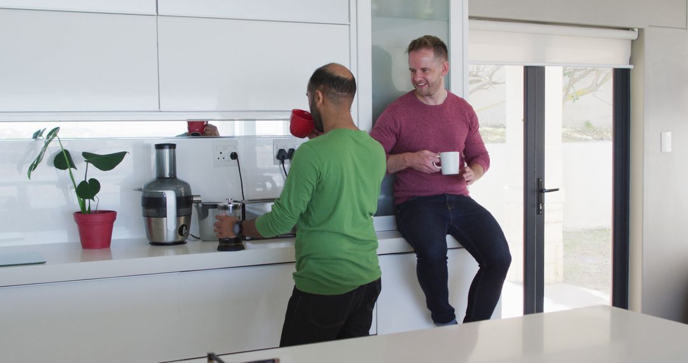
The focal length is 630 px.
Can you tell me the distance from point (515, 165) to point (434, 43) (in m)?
1.41

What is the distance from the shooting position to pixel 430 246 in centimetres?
246

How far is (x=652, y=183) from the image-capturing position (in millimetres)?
3906

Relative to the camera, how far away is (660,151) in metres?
3.92

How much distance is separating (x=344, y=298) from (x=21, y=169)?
5.40 feet

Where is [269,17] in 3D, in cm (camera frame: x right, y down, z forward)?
(-32, -70, 267)

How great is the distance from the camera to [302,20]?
2.72 metres

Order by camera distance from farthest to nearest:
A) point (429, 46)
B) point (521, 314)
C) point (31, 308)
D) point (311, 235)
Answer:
point (521, 314), point (429, 46), point (31, 308), point (311, 235)

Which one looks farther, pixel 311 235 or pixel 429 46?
pixel 429 46

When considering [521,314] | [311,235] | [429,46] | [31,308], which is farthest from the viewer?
[521,314]

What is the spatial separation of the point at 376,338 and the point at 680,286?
11.8 ft

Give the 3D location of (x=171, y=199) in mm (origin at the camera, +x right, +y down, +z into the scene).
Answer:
(-704, 71, 2545)

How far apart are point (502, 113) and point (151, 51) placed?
6.86 ft

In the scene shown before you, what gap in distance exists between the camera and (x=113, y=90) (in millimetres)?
2510

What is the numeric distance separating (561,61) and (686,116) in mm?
972

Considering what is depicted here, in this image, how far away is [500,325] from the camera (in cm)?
121

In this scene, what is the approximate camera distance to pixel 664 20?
12.7 feet

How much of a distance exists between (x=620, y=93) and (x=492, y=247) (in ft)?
6.80

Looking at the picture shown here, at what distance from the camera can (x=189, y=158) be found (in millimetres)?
2859

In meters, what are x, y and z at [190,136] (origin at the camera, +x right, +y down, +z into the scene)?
(-0.68, -0.20, 2.79)

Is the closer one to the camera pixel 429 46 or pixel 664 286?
pixel 429 46

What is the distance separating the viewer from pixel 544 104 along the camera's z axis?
380cm

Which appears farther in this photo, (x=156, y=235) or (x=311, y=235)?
(x=156, y=235)
